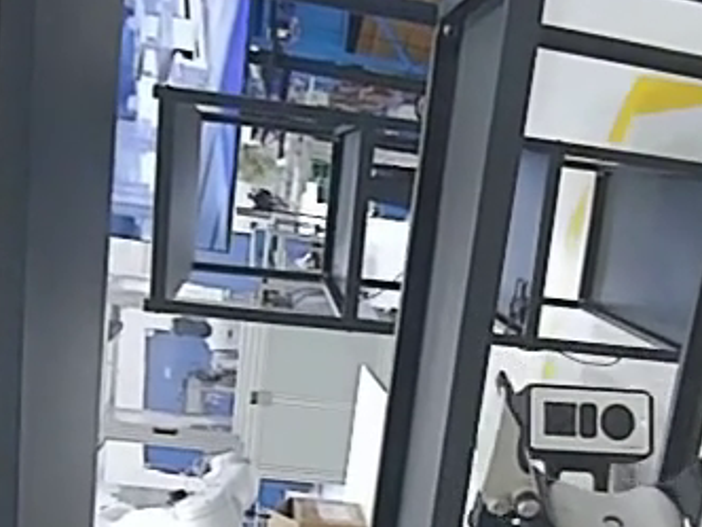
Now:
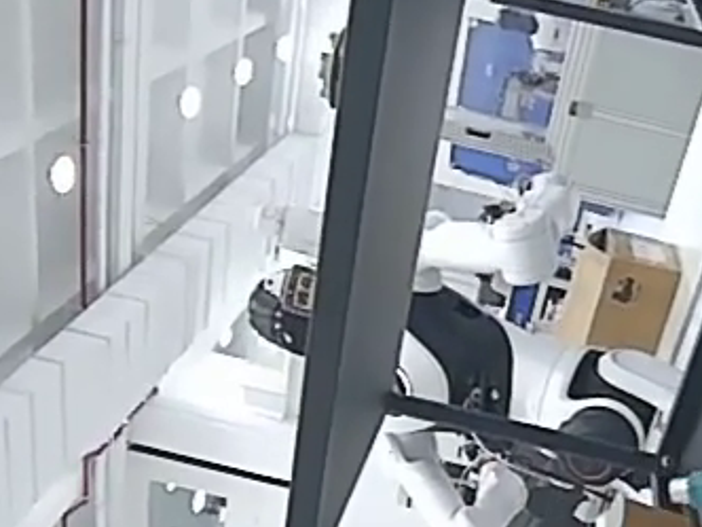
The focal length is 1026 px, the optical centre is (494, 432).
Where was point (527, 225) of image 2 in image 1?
[208, 502]
